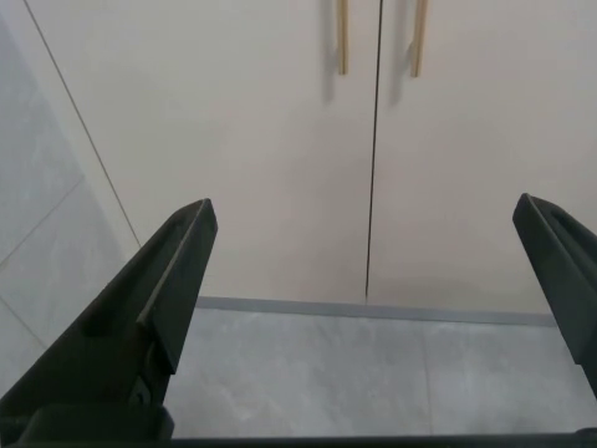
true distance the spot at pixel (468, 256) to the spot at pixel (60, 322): 64 centimetres.
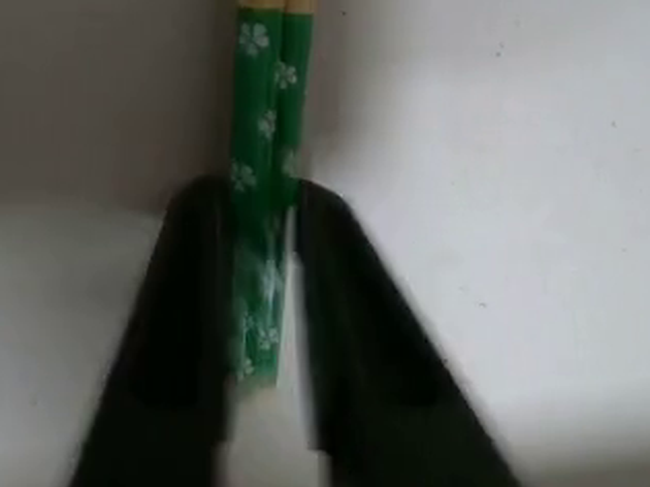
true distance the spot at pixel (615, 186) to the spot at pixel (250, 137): 9 centimetres.
